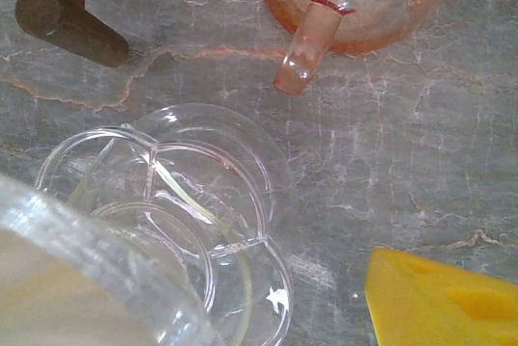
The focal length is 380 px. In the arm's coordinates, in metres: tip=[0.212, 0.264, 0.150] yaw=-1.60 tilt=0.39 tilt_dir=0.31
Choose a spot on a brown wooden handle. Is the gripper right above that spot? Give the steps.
Brown wooden handle: pixel (51, 13)
Where the gripper would land: (267, 164)
Error right in the picture ~ -0.074 m
Error up in the picture ~ 0.072 m
Picture right, in the arm's axes = (cos(yaw), sin(yaw)) = (cos(-1.60), sin(-1.60)) = (-0.029, -1.000)
Picture up, in the arm's axes = (-sin(yaw), cos(yaw)) = (1.000, -0.029)
Move = error right * picture right + error up * picture up = -0.074 * (-0.029, -1.000) + 0.072 * (1.000, -0.029) = (0.074, 0.072) m
Goal = tip + move = (0.212, 0.264) + (0.074, 0.072) = (0.286, 0.336) m
Distance to move = sqrt(0.074**2 + 0.072**2) = 0.103 m
Lined up (within 0.02 m)? 0.103 >= 0.02, so no
